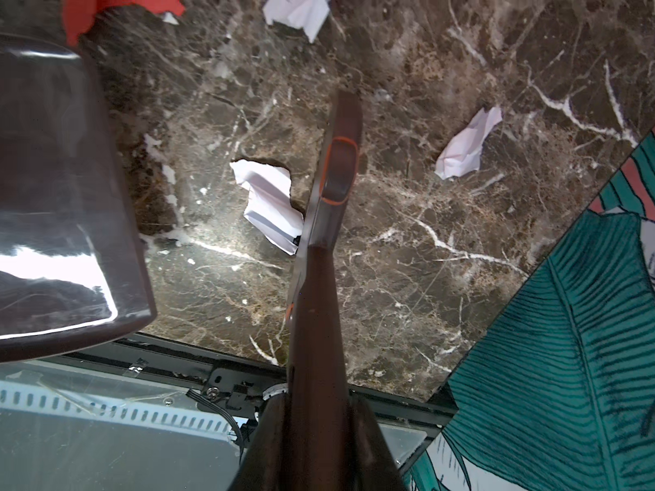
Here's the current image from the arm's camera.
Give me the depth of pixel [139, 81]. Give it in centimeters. 19.8 cm
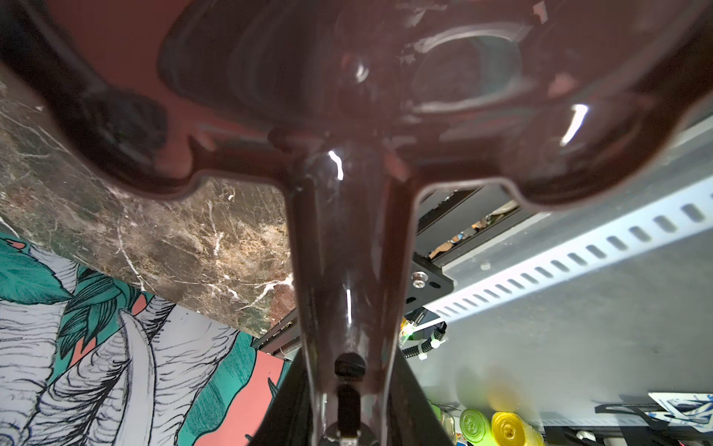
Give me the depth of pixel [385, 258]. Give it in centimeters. 6.6 cm
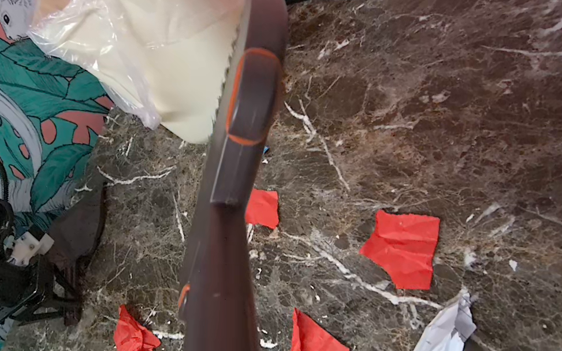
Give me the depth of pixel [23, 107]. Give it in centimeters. 72.2 cm
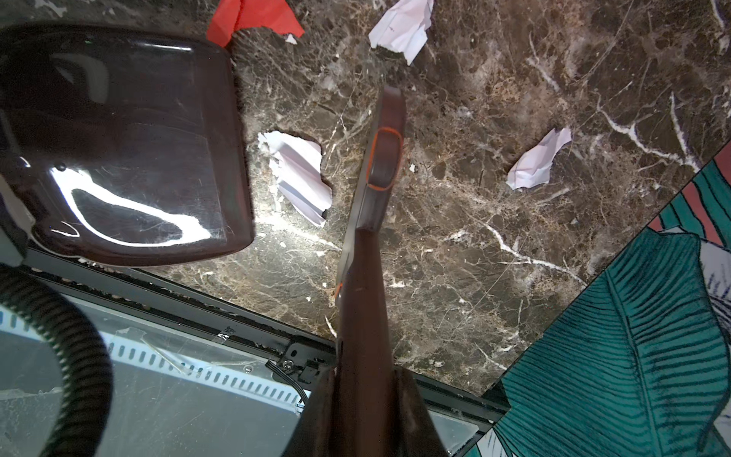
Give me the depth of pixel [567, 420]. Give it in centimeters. 38.1 cm
